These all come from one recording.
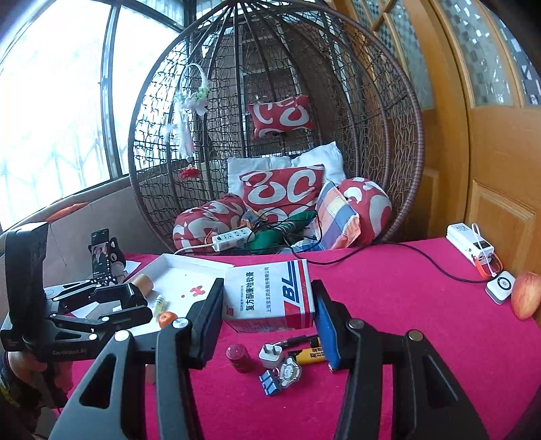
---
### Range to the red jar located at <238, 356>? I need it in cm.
23.1 cm.

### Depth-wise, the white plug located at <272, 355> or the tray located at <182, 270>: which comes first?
The white plug.

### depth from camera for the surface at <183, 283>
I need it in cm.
46.2 cm.

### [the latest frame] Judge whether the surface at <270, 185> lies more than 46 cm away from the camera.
Yes.

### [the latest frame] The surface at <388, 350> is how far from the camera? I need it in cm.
6.0 cm.

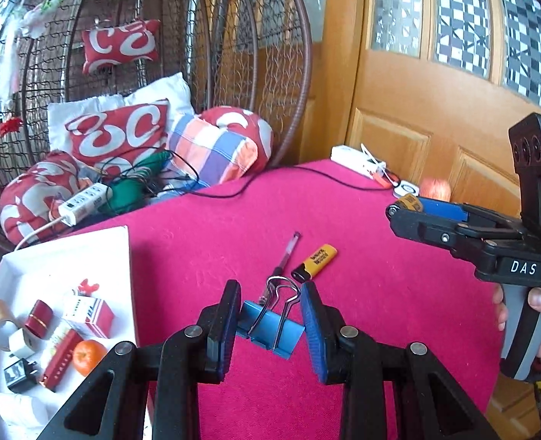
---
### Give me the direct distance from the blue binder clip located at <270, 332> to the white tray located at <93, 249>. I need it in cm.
29.9 cm.

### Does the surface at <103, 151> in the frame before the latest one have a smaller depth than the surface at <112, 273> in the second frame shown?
No.

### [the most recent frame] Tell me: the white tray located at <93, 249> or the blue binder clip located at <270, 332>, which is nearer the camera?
The blue binder clip.

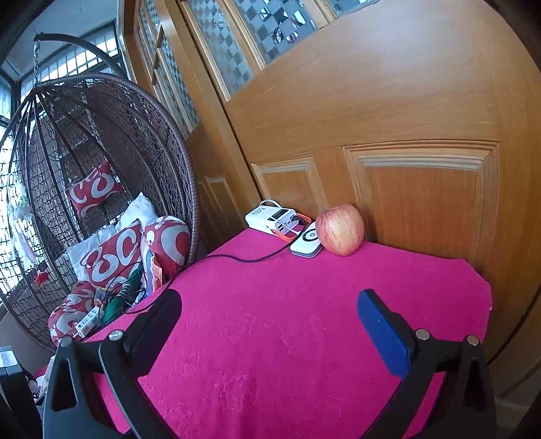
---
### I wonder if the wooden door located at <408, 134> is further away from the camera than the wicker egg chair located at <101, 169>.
No.

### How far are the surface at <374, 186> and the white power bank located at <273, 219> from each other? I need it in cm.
25.1 cm.

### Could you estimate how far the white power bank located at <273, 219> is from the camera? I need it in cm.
48.5 cm.

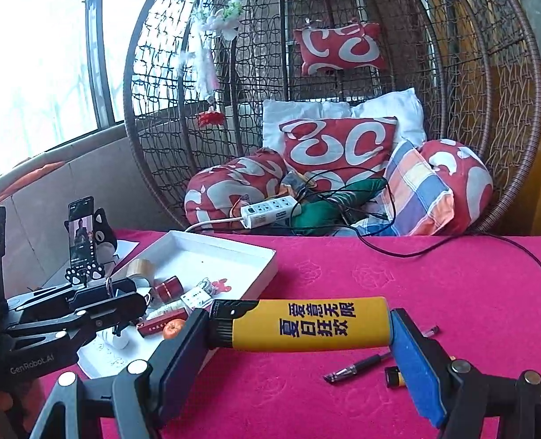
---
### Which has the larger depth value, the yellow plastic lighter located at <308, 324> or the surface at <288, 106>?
The surface at <288, 106>.

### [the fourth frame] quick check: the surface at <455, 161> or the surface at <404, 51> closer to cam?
The surface at <455, 161>.

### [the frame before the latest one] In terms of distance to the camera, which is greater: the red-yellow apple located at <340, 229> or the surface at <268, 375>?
The red-yellow apple located at <340, 229>.

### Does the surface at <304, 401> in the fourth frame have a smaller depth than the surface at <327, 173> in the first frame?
Yes.

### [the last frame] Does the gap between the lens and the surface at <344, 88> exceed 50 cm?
Yes.

